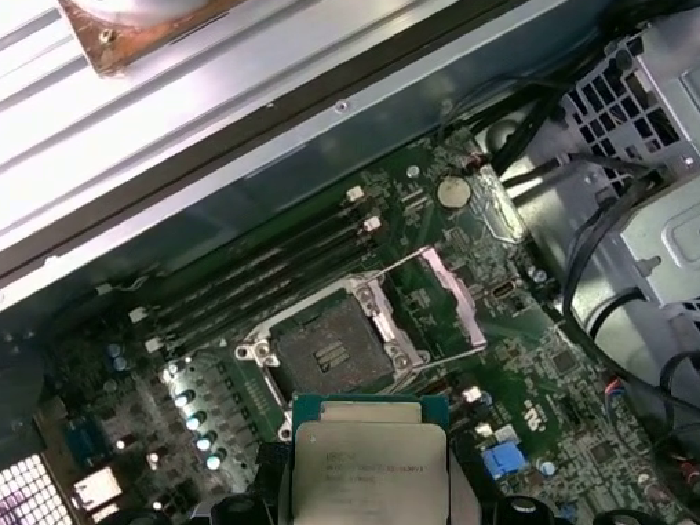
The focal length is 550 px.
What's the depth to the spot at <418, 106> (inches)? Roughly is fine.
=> Depth: 10 in.
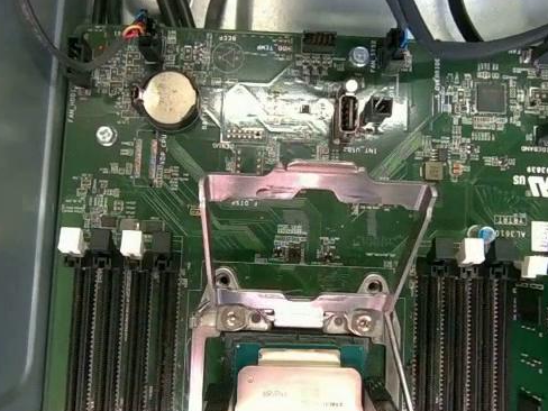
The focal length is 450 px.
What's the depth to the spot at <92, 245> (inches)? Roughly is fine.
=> Depth: 6 in.
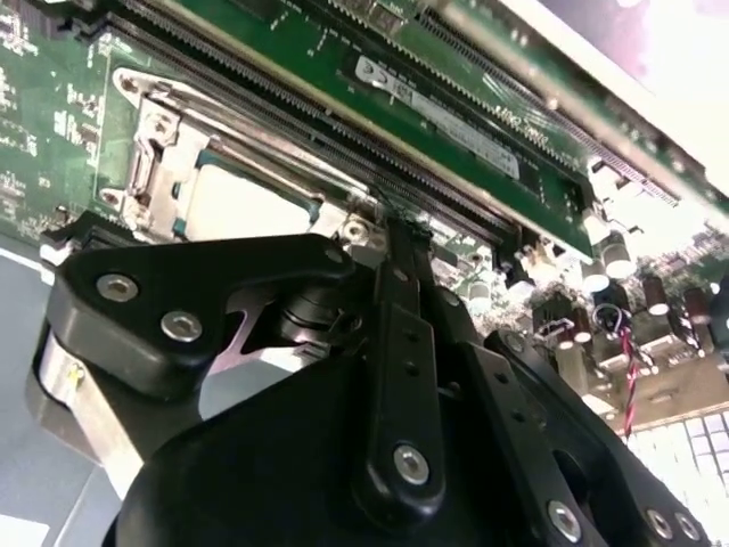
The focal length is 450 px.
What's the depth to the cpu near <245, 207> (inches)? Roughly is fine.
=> Depth: 6 in.
